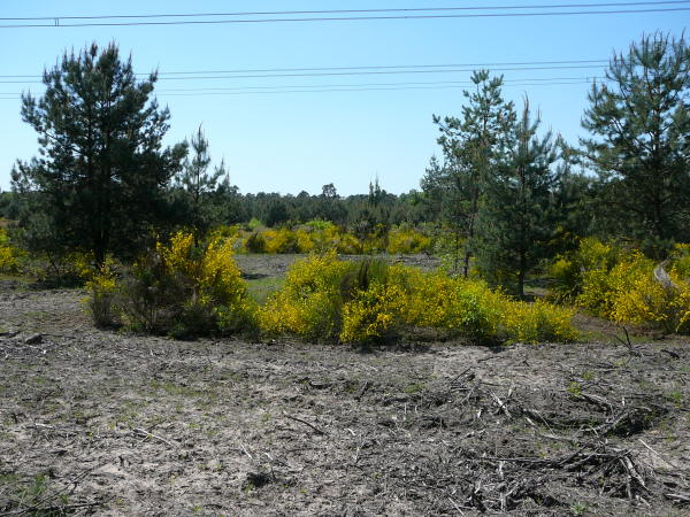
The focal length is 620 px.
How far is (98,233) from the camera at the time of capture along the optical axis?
1656 centimetres

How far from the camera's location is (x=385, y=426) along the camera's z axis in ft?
17.9

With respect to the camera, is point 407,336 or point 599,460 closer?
point 599,460

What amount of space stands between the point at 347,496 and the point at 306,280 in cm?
646

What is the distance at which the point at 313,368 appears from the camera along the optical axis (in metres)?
7.33

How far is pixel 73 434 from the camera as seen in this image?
4.92 meters

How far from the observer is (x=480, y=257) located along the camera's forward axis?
1359 cm

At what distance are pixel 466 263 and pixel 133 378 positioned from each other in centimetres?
1014

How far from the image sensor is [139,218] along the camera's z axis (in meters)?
17.1

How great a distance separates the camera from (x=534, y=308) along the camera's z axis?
9.41 metres

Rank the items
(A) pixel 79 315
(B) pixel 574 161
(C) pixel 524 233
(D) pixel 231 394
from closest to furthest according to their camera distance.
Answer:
1. (D) pixel 231 394
2. (A) pixel 79 315
3. (C) pixel 524 233
4. (B) pixel 574 161

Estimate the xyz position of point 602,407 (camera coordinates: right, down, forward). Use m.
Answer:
(2.40, 1.39, 5.77)

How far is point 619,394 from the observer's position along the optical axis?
606cm

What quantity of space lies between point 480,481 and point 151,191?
1441 cm

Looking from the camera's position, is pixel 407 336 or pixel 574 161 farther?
pixel 574 161

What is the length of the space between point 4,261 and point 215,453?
16852mm

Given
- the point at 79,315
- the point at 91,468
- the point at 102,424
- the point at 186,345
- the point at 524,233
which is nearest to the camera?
the point at 91,468

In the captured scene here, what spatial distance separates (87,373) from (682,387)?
6298mm

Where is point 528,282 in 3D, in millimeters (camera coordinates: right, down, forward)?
(4968, 638, 16750)

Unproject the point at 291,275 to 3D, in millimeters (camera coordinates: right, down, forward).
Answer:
(-924, 288, 10688)

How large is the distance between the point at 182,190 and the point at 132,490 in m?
17.5

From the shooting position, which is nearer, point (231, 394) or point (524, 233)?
point (231, 394)

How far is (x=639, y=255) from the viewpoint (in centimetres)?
1280
